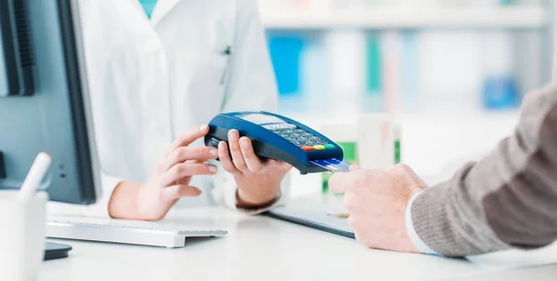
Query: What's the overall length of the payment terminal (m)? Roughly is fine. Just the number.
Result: 0.2
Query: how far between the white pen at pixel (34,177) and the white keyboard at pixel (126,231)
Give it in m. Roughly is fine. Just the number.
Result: 0.3
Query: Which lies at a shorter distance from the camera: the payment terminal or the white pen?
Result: white pen
